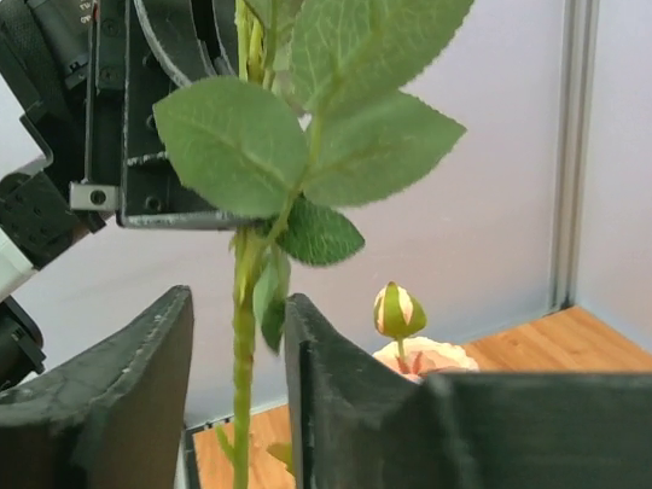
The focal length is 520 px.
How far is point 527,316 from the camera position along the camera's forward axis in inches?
40.53

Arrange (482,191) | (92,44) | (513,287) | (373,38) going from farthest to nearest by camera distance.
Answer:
1. (513,287)
2. (482,191)
3. (92,44)
4. (373,38)

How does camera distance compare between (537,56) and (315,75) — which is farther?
(537,56)

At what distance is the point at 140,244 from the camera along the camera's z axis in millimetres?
739

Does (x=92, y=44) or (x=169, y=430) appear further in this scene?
(x=92, y=44)

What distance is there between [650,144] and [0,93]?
33.90 inches

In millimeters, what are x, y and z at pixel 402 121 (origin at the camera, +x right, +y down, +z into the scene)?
(17, -28, 122)

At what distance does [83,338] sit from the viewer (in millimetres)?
769

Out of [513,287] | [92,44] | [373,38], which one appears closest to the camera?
[373,38]

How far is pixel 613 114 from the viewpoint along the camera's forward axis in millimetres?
805

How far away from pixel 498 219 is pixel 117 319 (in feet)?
2.12

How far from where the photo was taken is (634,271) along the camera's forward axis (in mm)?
855

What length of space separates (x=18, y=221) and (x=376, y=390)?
30.6cm

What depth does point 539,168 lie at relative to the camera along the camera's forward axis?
0.90m

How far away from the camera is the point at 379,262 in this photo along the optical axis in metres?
0.88

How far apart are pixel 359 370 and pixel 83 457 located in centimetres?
4.5

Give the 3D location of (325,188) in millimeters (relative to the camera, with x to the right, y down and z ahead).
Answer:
(-1, -13, 124)

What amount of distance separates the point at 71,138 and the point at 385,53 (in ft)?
0.75

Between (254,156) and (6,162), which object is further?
(6,162)

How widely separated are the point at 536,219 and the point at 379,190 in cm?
88.5

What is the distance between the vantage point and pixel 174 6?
0.594 feet

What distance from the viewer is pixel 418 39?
0.11 metres

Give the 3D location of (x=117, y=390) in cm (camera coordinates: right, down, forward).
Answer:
(-3.1, 2.2, 7.5)
